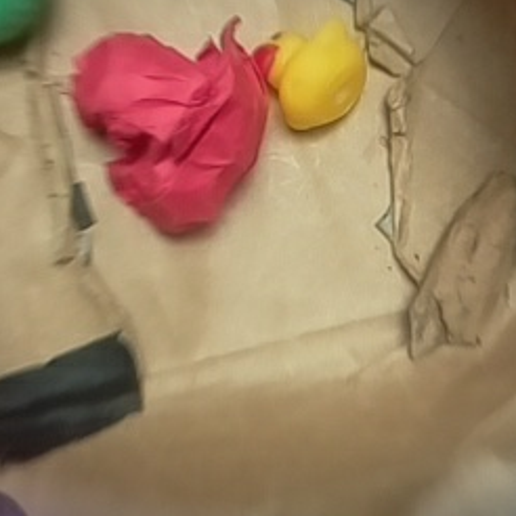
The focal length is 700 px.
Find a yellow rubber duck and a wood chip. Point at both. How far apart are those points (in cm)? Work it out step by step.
Yellow rubber duck: pixel (319, 72), depth ~ 21.5 cm
Wood chip: pixel (473, 265), depth ~ 23.3 cm
Offset in the image plane ~ 7.9 cm
Depth offset = 23.3 - 21.5 = 1.8 cm
Distance = sqrt(offset in the image plane**2 + depth offset**2) = sqrt(7.9**2 + 1.8**2) = 8.1 cm
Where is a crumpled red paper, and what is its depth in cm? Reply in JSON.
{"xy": [168, 126], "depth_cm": 19.2}
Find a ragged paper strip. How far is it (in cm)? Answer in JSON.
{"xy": [389, 72], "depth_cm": 23.3}
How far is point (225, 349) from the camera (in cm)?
22.3
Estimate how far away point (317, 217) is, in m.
0.229
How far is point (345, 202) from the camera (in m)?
0.231
